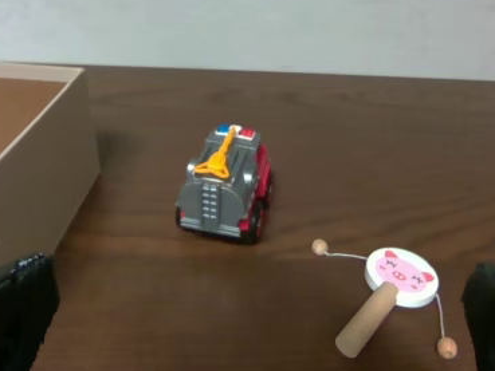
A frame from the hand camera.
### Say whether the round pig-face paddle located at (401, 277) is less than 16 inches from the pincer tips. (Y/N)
Y

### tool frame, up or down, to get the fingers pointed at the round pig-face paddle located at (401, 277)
down

